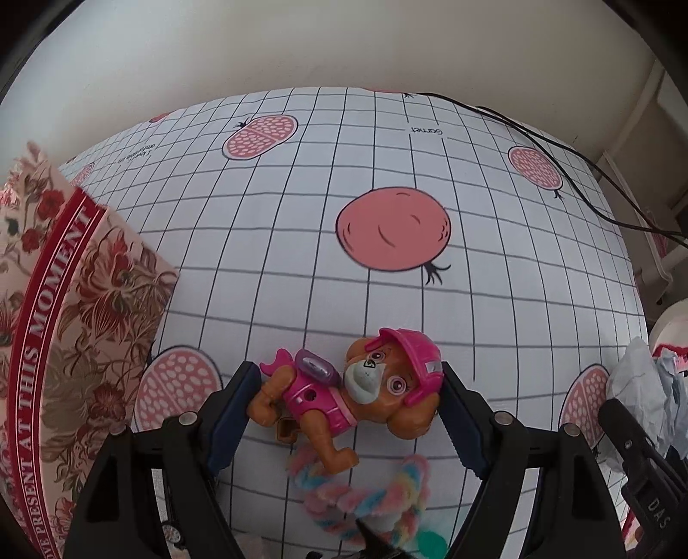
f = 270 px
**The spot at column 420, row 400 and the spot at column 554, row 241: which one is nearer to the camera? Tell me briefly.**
The closer one is the spot at column 420, row 400.

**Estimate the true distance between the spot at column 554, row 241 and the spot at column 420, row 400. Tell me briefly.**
Just about 16.5 centimetres.

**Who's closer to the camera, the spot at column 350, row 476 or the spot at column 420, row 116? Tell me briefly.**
The spot at column 350, row 476 is in front.

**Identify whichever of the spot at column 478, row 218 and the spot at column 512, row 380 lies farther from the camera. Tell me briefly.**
The more distant is the spot at column 478, row 218.

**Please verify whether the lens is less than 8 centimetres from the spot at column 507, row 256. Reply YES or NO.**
NO

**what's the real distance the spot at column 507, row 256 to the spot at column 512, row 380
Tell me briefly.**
Roughly 7.7 centimetres.

